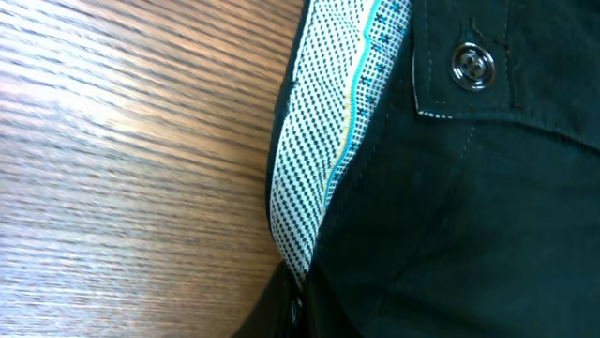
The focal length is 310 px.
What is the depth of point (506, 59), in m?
0.11
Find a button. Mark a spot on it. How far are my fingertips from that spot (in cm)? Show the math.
Where the fingertips would meet: pixel (297, 277), depth ≈ 9.5 cm
Button: pixel (471, 64), depth ≈ 10.4 cm
Forward = object depth - fingertip depth = 10.4 - 9.5 = 0.9 cm
Right of the fingertips ≈ 5.9 cm
Down from the fingertips ≈ -7.0 cm
Distance = √(forward² + right² + down²) = √(0.9² + 5.9² + (-7.0)²) = 9.2 cm
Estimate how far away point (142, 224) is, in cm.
8.9
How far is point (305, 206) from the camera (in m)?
0.09
